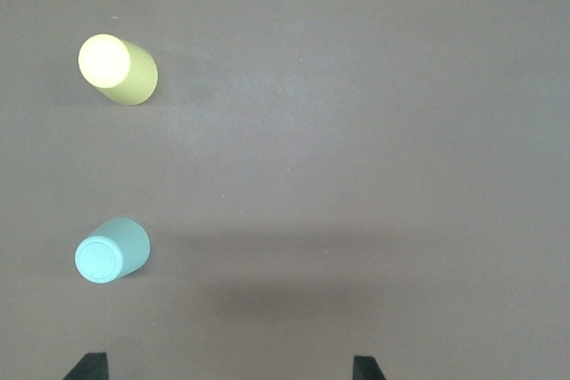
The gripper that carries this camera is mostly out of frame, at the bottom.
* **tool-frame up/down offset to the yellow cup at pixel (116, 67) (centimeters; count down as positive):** -18.5
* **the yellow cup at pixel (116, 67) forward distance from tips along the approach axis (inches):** 12.2
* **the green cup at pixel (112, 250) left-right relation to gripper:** left
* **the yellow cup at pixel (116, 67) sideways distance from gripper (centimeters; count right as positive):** -14.4
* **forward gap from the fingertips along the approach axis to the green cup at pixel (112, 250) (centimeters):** 31.3
